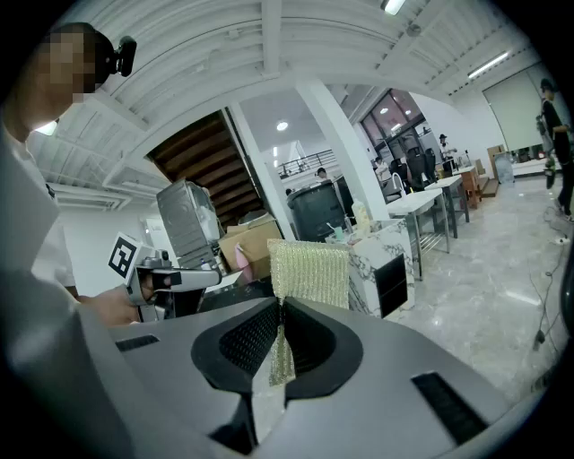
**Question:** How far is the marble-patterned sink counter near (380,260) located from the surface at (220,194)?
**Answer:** 2.75 m

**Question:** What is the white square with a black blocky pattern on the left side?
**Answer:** It is a printed square marker, like the ones used for camera tracking.

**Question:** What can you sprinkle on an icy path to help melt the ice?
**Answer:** Salt

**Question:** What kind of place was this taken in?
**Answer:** A large, bright indoor workspace

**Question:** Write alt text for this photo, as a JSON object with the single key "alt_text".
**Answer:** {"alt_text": "Fisheye view from a gripper holding a pale yellow textured cloth in a large white room, with a person at the left and others in the background"}

